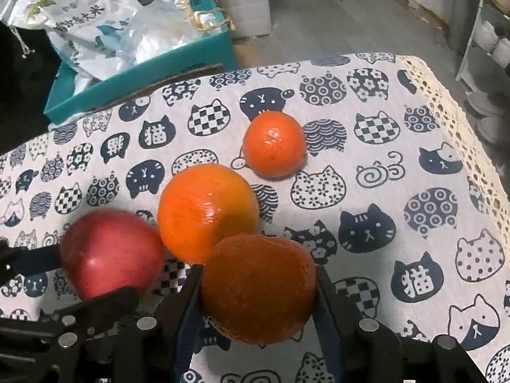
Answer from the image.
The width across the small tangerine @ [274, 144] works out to 5 centimeters.
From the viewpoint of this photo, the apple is 14 centimeters away.
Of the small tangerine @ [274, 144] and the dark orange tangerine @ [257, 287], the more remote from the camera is the small tangerine.
